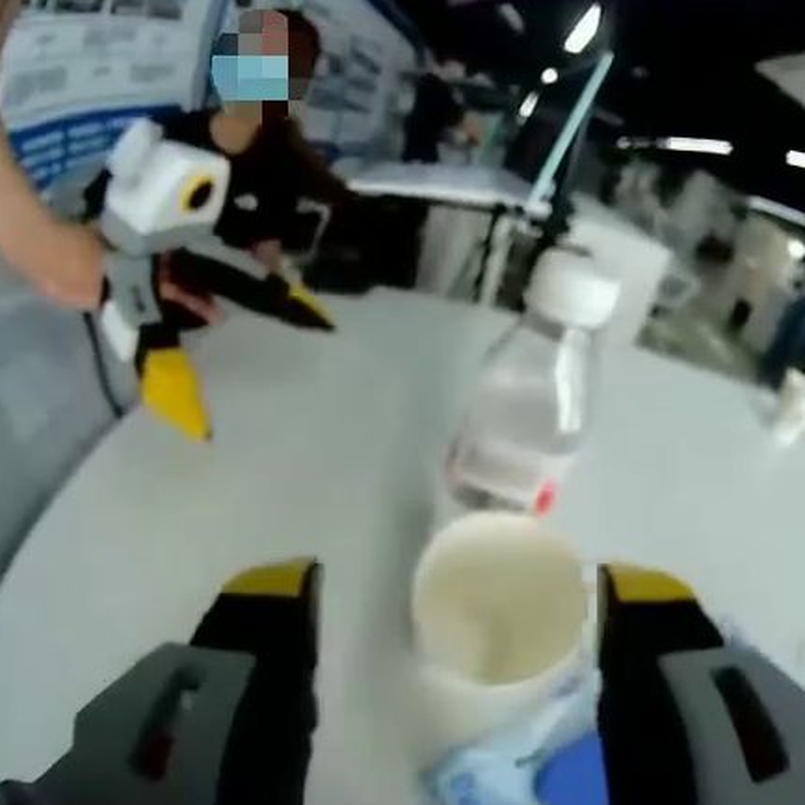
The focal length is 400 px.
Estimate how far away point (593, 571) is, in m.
0.228
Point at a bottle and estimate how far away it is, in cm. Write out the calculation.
Pixel: (521, 430)
Endpoints: (483, 366), (587, 407)
Apparent size = √((587 − 483)² + (407 − 366)²) = 112 px
Actual size ≈ 4.4 cm
Depth = focal length × actual size ÷ apparent size = 400 × 4.4 ÷ 112 = 15.7 cm
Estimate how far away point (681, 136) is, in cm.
320.8
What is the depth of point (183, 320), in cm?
24.6
